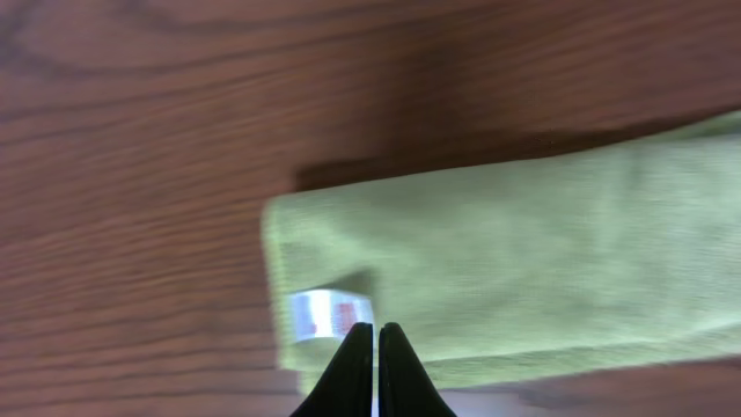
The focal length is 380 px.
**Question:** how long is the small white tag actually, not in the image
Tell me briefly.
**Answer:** The real-world length of the small white tag comes to approximately 1.4 inches.

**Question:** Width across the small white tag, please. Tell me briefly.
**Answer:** The physical width of the small white tag comes out to 0.8 inches.

